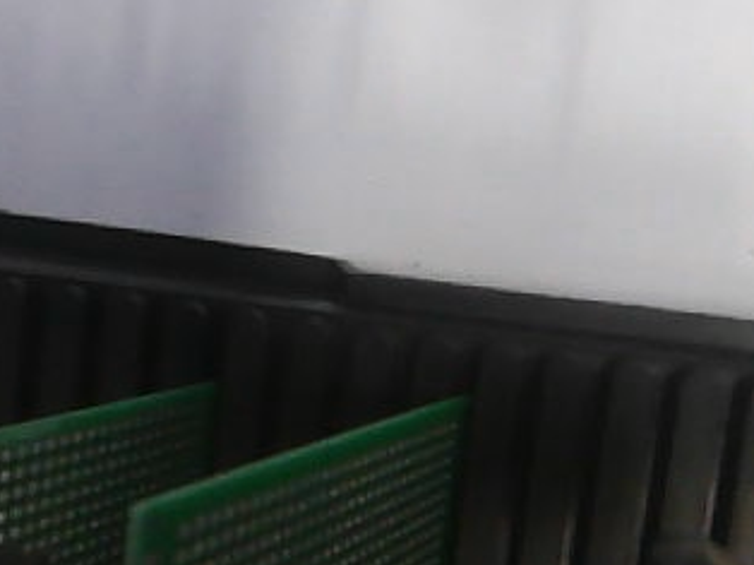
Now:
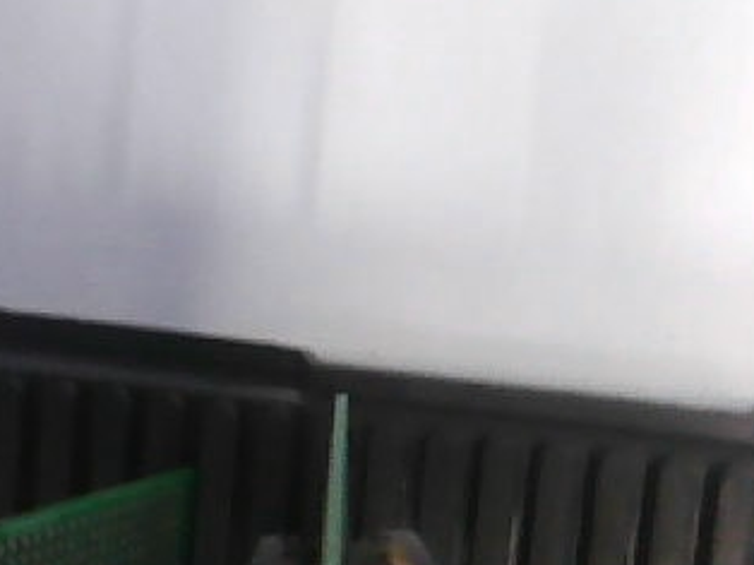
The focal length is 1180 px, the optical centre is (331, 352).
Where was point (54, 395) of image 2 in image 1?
[60, 299]
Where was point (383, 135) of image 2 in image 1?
[432, 19]
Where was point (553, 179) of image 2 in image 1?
[624, 68]
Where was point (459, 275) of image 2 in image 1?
[516, 177]
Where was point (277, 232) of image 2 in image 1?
[311, 127]
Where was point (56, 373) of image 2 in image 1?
[63, 276]
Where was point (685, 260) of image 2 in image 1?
out of view
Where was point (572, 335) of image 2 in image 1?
[642, 245]
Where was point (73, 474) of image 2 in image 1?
[81, 388]
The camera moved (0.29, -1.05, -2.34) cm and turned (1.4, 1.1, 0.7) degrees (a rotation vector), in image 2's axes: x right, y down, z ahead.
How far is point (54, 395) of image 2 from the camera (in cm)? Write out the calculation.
In image 1: (60, 299)
Lens distortion: small
Corrected for the turn = (60, 299) rotated by (-1.4, -1.1, -0.7) degrees = (36, 331)
Disparity in y = 331 - 395 = -64 px
Pixels from centre = 331 - 352 = -21 px
Depth = (focal length * move down - pixels from centre * move ahead) / disparity = (1180 * (-1.05) - (-21) * (-2.34)) / (-64) = (-1239 - 49.14) / (-64) = -1288.14 / (-64) = 20.1 cm
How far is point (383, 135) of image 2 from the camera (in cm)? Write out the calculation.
In image 1: (432, 19)
Lens distortion: small
Corrected for the turn = (432, 19) rotated by (-1.4, -1.1, -0.7) degrees = (405, 49)
Disparity in y = 49 - 135 = -86 px
Pixels from centre = 49 - 352 = -303 px
Depth = (focal length * move down - pixels from centre * move ahead) / disparity = (1180 * (-1.05) - (-303) * (-2.34)) / (-86) = (-1239 - 709.02) / (-86) = -1948.02 / (-86) = 22.7 cm
